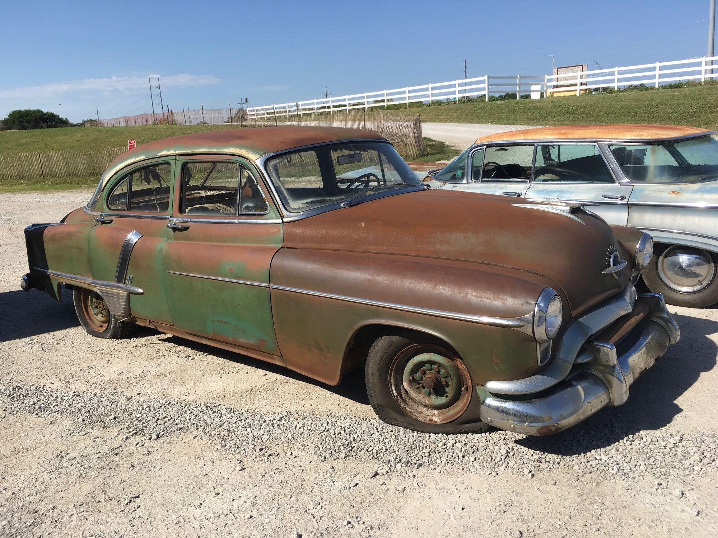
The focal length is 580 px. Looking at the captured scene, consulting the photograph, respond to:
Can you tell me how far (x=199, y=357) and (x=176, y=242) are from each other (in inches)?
40.5

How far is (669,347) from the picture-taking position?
4391 mm

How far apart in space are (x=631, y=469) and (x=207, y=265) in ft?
9.24

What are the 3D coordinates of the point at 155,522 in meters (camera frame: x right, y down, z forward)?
(-0.96, 1.20, 2.72)

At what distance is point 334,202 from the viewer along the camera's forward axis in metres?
3.95

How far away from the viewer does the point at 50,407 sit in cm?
396

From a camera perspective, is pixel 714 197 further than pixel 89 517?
Yes

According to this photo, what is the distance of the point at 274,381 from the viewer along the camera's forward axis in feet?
13.7

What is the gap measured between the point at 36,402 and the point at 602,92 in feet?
108

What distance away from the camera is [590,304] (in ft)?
10.2

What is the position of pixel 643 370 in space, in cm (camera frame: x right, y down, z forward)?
(161, 58, 326)

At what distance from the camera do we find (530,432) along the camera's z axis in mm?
2795

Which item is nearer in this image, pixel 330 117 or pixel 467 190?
pixel 467 190

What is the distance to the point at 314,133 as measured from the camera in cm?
427

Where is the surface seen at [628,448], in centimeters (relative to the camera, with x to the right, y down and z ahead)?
(145, 96, 309)

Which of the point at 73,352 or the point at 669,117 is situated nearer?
the point at 73,352

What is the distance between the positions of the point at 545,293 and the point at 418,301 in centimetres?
63

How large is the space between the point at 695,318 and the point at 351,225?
133 inches

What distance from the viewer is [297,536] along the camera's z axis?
2562 millimetres

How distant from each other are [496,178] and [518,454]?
3989 millimetres

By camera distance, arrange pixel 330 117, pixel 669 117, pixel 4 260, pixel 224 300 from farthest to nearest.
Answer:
pixel 330 117 → pixel 669 117 → pixel 4 260 → pixel 224 300

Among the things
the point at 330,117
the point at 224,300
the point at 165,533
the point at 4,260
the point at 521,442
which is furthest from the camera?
the point at 330,117

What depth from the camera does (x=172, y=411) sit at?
380 cm
